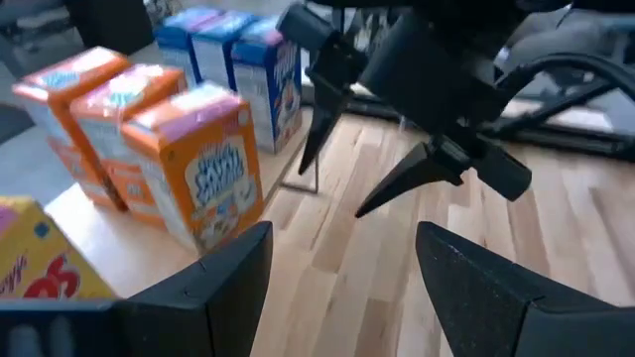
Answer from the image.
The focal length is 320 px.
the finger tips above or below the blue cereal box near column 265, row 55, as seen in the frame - below
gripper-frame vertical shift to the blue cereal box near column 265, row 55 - 6.4 cm up
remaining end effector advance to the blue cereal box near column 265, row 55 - 21.4 cm
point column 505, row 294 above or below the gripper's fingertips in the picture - below
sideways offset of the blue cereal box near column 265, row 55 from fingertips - 6.0 cm to the left
